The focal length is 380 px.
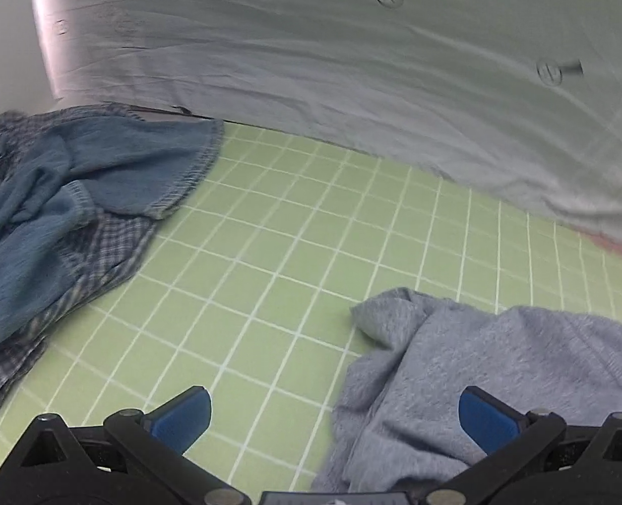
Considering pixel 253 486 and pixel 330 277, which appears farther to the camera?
pixel 330 277

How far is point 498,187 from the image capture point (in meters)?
0.417

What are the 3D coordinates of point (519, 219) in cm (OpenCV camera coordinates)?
(24.5, -4.6, 39.7)

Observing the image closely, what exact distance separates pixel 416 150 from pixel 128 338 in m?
0.378

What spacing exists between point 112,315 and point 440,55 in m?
0.423

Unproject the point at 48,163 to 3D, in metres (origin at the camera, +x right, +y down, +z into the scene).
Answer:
(-0.284, -0.106, 0.327)

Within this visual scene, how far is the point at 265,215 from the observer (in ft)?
1.209

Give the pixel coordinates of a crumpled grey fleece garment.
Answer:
(511, 377)

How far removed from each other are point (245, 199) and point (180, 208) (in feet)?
0.223

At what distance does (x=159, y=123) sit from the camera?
18.43 inches

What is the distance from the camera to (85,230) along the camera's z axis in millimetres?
306

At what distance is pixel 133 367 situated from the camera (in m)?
0.249

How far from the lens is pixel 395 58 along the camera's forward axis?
395 mm

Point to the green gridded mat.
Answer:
(284,247)

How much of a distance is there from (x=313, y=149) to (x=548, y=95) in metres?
0.292

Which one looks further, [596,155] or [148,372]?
[596,155]

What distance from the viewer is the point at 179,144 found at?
1.396ft

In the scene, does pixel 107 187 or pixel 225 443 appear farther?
pixel 107 187

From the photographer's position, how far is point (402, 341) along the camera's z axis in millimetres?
227
